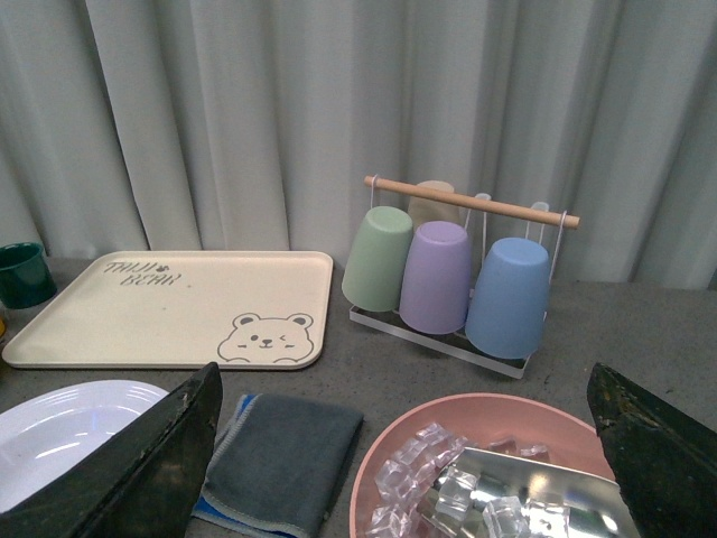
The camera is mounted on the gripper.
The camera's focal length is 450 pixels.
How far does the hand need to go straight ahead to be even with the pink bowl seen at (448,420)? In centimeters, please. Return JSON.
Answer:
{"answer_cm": 16.4}
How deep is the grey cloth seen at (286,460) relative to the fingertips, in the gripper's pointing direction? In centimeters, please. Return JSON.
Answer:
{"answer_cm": 17.9}
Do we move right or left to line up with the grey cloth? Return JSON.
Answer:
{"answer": "left"}
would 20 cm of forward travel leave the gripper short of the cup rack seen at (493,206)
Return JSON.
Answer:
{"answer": true}
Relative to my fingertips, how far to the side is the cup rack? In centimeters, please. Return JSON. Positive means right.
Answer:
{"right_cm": 14.1}
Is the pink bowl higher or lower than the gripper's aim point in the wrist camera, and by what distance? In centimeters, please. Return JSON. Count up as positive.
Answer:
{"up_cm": -19.9}
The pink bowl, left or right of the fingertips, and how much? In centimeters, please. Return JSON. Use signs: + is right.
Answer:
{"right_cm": 6.0}
